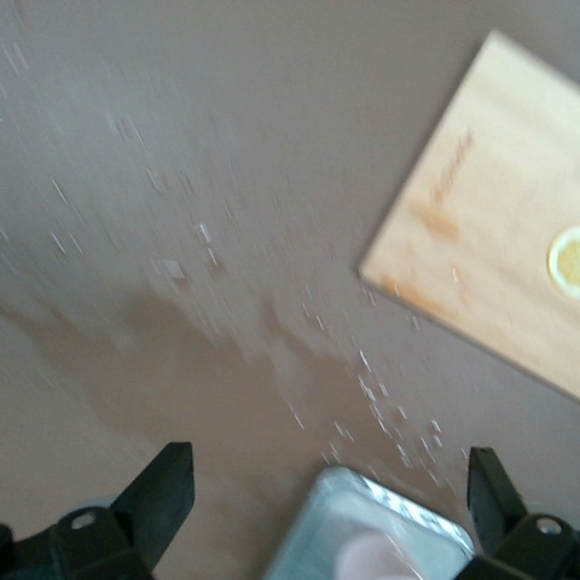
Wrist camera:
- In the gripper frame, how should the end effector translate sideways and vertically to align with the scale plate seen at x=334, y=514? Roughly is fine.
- left by 12 millimetres, then down by 127 millimetres
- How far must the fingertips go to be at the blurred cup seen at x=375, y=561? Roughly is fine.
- approx 210 millimetres
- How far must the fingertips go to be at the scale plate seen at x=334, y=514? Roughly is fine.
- approx 230 millimetres
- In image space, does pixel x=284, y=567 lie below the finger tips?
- yes
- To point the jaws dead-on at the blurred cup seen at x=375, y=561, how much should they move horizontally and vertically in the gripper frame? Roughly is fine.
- right by 20 millimetres, then down by 141 millimetres
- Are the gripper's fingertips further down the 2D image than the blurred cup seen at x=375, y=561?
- no
